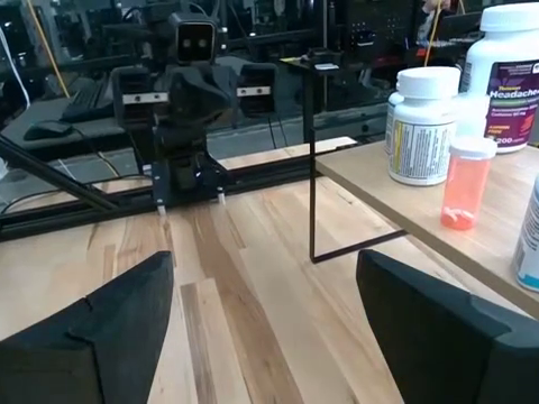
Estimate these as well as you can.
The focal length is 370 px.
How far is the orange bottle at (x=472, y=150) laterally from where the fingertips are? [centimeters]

right: 13.8 cm

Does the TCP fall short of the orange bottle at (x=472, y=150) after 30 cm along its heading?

no

